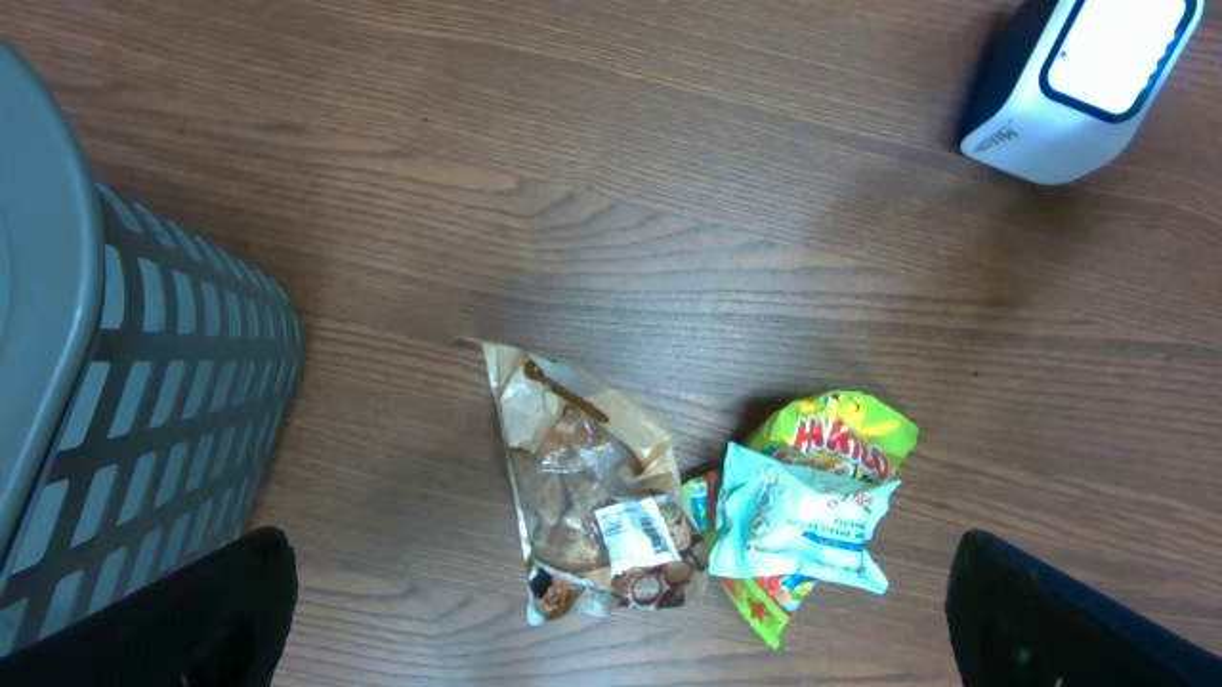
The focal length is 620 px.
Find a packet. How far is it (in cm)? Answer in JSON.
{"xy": [613, 542], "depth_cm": 39.1}
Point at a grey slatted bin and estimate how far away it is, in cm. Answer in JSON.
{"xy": [149, 331], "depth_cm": 20.9}
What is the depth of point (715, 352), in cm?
43.8
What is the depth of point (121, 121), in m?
0.403
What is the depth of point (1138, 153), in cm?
47.2
